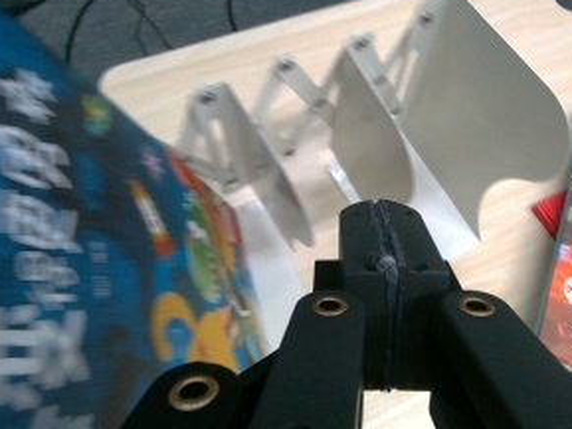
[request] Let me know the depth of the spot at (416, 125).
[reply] Approximately 0.384 m.
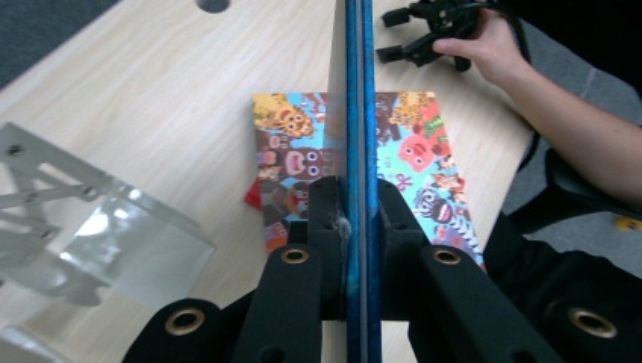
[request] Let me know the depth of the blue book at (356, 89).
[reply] Approximately 0.092 m.
